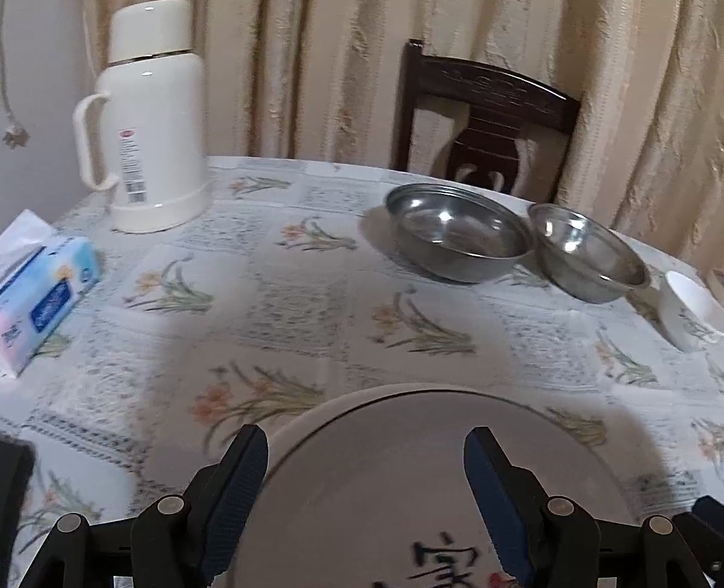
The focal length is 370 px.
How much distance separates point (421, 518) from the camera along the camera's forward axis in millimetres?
141

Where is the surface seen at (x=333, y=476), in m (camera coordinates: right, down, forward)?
(-0.012, 0.075, 0.140)

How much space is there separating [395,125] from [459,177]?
181 mm

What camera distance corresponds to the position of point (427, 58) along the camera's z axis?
64.9cm

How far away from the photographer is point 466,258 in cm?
28.6

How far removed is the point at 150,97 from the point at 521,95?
26.87 inches

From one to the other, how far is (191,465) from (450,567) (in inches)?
5.57

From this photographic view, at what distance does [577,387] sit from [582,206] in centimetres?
57.9

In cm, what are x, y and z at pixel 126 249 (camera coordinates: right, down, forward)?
(-23.4, -5.1, 31.8)

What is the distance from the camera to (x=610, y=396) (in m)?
0.246

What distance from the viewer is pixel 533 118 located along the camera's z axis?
66.7cm

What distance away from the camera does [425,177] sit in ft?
1.660

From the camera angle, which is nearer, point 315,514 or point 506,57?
point 315,514

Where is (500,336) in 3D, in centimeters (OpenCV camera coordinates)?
(11.3, 3.3, 28.7)

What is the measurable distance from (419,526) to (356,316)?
168mm

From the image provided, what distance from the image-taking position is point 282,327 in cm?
26.3

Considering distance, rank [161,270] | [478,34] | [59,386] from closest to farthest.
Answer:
[59,386]
[161,270]
[478,34]

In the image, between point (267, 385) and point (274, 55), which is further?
point (274, 55)

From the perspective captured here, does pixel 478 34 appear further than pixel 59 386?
Yes

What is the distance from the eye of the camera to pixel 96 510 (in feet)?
0.442

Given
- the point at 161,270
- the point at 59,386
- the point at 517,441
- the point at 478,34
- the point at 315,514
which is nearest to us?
the point at 315,514

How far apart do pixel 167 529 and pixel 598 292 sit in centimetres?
39.5

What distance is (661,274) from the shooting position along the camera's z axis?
465 mm
